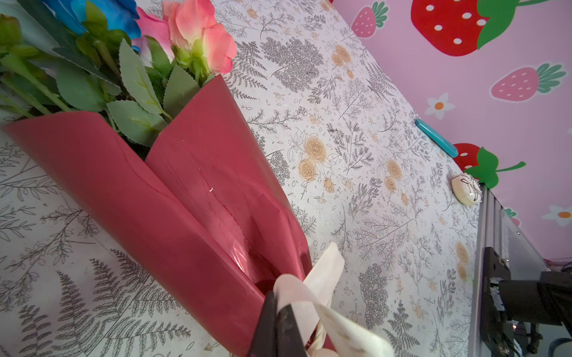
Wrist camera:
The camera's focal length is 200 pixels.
Q: How far off is the surface at <436, 160> from whoever took this picture? Measure in centimeters.
A: 47.2
Q: Which is the closer of the two, the surface at <75, 54> or the surface at <483, 156>?
A: surface at <75, 54>
Q: Find out if the surface at <76, 153> is farther than 30 cm from the camera
Answer yes or no.
A: No
Q: Depth-wise, the surface at <510, 213> or the surface at <108, 312>: which comes first?
A: surface at <108, 312>
Q: depth of the surface at <156, 333>
Measure in centimeters.
A: 15.4
Q: Please estimate how far the surface at <436, 160> lies from the surface at <75, 54>. Measure in centimeters.
A: 61.4
